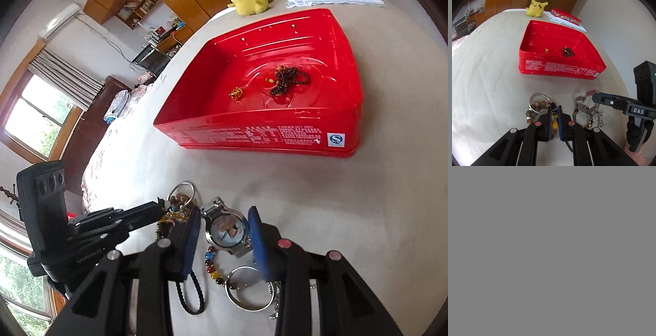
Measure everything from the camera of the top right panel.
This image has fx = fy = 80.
**For the log: distance between the red tin located at x=561, y=71 and the point at x=540, y=110? (in cm) Round it.**
10

**Checking: how far is the point at x=488, y=63 from the point at x=563, y=125? (in cm) Round it.**
24

**Of the point at x=620, y=53 and the red tin located at x=561, y=71, which is a longer way from the camera?**
point at x=620, y=53

